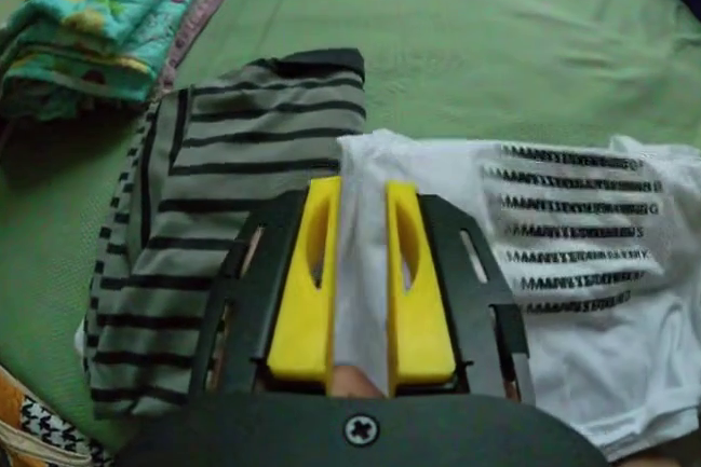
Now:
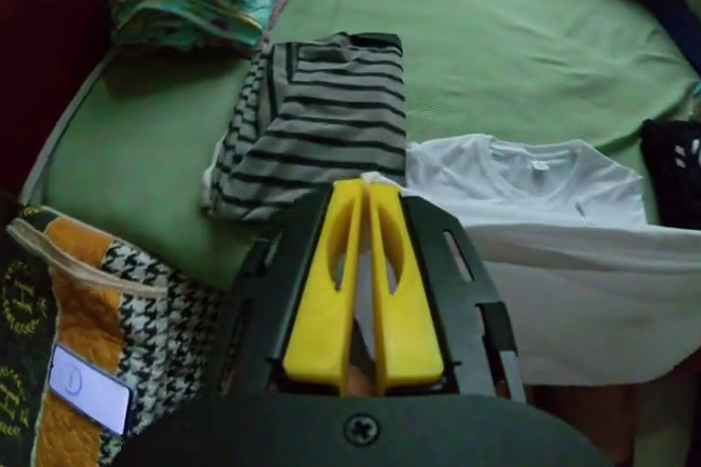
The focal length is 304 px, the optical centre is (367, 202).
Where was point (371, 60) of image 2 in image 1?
[304, 105]
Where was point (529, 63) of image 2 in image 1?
[561, 69]
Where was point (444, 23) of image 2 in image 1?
[430, 18]
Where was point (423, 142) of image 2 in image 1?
hidden
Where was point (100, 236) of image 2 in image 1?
[14, 387]
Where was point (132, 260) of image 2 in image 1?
[45, 424]
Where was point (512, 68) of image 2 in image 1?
[540, 81]
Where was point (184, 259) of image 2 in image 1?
[93, 433]
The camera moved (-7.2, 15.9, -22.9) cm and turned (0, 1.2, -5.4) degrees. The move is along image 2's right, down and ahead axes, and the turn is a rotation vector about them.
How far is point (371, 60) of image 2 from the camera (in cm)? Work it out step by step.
Match in image 1: (304, 105)
Lens distortion: too large to triangulate
Depth ~ 54.9 cm
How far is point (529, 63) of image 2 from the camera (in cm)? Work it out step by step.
Match in image 1: (561, 69)
Lens distortion: too large to triangulate
Depth ~ 65.8 cm
